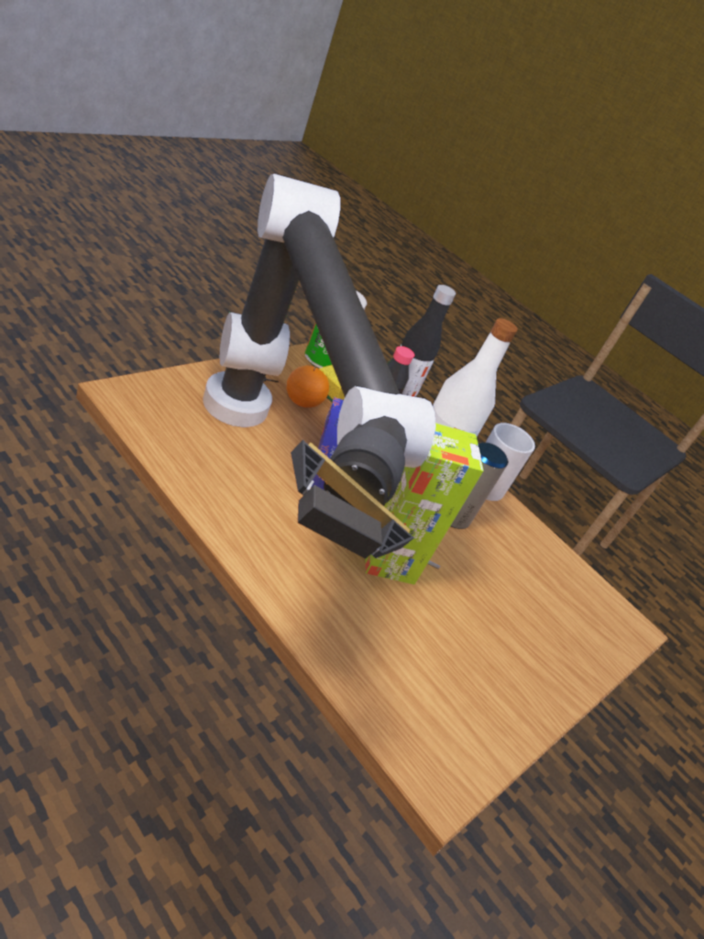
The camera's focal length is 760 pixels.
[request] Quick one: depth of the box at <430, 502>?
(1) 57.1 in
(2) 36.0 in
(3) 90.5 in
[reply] 2
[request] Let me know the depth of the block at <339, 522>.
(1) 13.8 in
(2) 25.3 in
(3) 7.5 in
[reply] 2
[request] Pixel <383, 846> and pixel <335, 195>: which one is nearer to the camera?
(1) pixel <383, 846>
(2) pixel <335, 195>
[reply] 2
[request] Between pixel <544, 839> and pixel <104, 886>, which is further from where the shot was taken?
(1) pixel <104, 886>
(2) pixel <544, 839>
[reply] 2
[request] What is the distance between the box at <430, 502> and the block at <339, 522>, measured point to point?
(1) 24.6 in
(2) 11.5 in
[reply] 2
